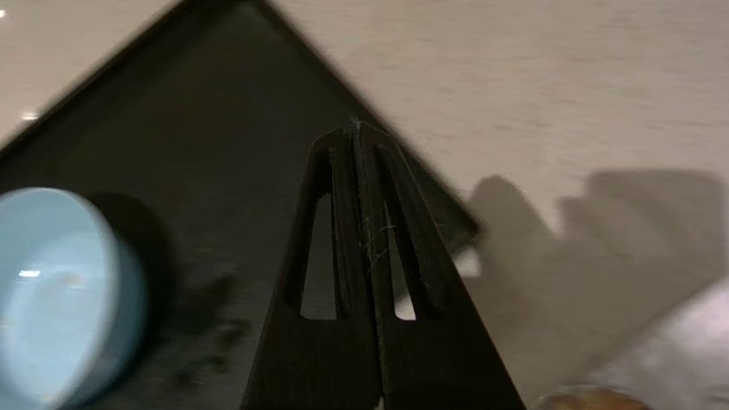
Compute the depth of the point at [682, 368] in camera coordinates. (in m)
Somewhere near 0.249 m.

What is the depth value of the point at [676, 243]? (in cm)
26.2 cm or so.

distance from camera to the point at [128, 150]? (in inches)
About 13.7 in from the camera.

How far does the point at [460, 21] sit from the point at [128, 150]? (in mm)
I'd say 223 mm.

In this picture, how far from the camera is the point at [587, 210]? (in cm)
Approximately 27.6 cm.

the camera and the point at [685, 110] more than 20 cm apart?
Yes.

